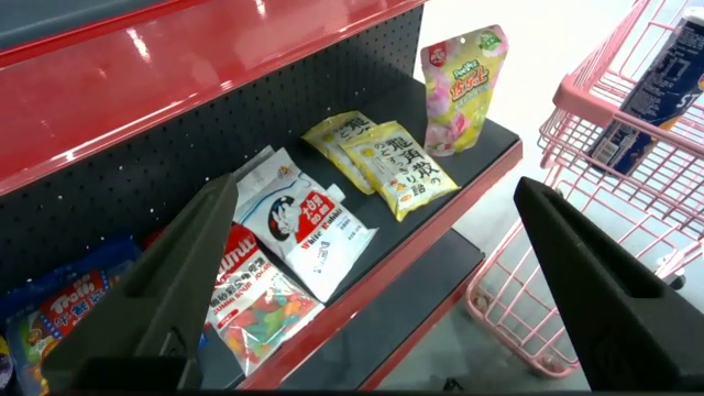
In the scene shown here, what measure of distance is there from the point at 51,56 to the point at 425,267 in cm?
92.5

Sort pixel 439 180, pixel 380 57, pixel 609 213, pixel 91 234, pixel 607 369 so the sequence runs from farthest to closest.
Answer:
pixel 609 213 > pixel 380 57 > pixel 439 180 > pixel 91 234 > pixel 607 369

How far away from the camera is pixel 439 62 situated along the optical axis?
0.577 metres

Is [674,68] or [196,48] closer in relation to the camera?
[196,48]

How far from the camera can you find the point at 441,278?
960 millimetres

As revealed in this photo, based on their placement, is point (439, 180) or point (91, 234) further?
point (439, 180)

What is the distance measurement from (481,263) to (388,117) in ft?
1.656

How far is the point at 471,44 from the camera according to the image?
592mm

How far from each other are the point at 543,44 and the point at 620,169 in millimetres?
1727

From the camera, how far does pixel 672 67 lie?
0.435 meters

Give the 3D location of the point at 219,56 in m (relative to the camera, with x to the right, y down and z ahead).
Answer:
(-0.060, -0.070, 0.167)

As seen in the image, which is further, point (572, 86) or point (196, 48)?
point (572, 86)

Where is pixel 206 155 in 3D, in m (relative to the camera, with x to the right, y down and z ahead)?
(-0.233, -0.084, 0.587)

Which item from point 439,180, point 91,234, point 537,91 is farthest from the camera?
point 537,91

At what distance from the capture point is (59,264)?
0.513 metres

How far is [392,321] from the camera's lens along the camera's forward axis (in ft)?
2.935

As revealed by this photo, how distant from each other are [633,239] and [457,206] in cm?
83.1

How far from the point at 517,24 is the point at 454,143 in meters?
1.762

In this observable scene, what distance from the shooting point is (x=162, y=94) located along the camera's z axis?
6.20 inches

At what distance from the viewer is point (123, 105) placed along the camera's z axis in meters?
0.150

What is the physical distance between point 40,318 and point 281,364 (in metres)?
0.310

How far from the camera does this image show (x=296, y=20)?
7.19 inches

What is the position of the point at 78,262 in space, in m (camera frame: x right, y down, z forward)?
(-0.385, 0.077, 0.515)
